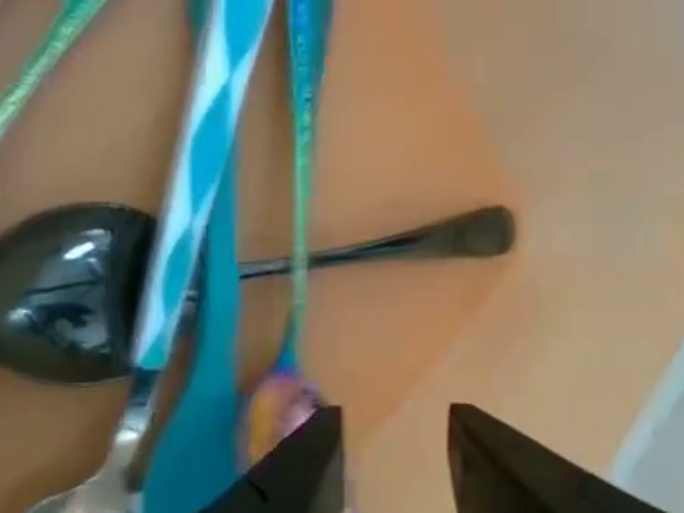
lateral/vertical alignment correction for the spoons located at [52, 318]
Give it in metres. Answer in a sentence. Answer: The offset is 0.07m to the left and 0.02m up.
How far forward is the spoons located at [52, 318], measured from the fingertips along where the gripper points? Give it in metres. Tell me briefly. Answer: 0.01m along the approach axis.
